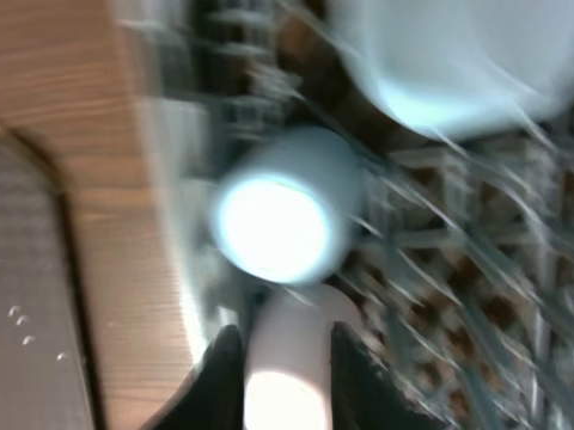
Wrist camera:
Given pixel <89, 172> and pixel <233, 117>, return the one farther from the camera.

Pixel <89, 172>

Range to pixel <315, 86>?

About 25.2cm

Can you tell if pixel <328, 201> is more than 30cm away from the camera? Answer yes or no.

No

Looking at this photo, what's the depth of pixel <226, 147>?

About 24.7cm

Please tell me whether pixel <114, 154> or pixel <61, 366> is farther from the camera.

Pixel <61, 366>

